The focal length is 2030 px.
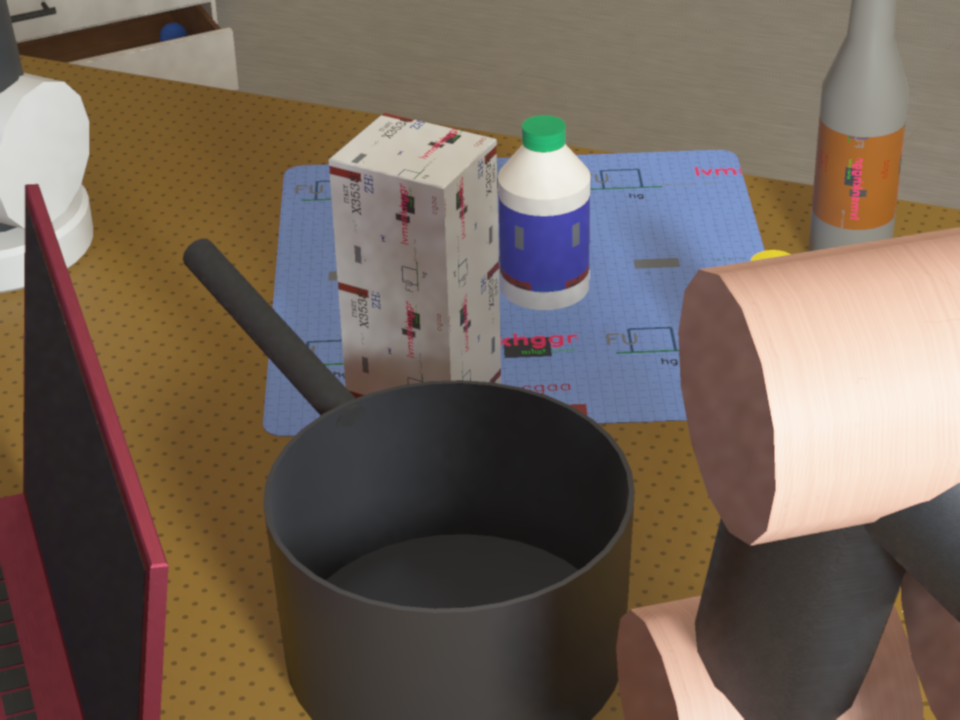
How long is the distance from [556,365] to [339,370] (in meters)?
0.148

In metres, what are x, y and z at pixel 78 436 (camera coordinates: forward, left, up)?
(1.034, 0.205, -0.039)

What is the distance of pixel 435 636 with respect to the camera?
1.022 meters

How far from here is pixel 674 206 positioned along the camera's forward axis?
1554 millimetres

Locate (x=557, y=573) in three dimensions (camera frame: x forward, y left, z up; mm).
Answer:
(1203, -46, -127)

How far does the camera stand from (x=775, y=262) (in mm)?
724

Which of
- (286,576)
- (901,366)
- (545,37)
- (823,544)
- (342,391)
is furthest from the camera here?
(545,37)

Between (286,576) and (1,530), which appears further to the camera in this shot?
(1,530)

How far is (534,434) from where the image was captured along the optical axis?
3.862 feet

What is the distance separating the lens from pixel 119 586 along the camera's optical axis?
3.124ft

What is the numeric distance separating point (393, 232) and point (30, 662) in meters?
0.327

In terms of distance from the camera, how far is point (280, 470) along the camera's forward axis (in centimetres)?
111.9

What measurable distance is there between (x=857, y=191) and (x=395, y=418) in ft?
1.406

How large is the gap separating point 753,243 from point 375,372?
0.361 metres

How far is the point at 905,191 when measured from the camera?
9.903ft

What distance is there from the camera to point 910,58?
3374mm

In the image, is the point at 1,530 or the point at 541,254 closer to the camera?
the point at 1,530
